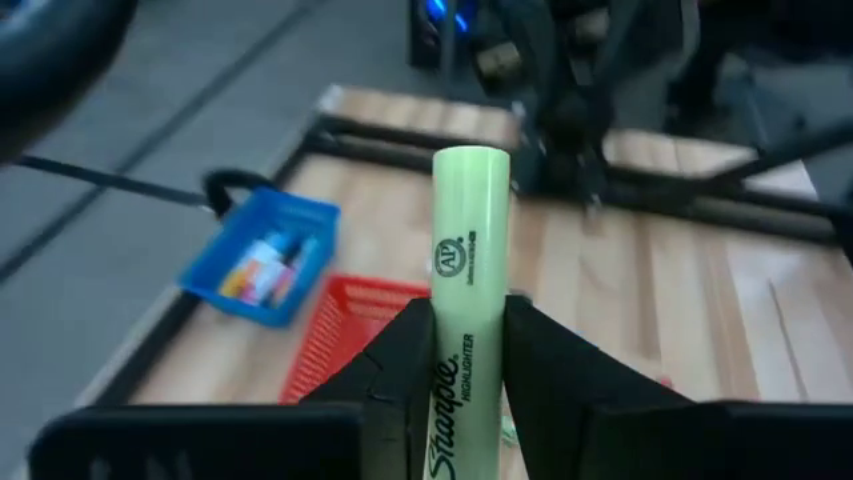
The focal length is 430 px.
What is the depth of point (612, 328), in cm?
45.7
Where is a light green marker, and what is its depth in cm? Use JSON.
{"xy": [464, 294], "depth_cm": 9.2}
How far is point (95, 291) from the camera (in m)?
1.517
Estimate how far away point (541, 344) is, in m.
0.078
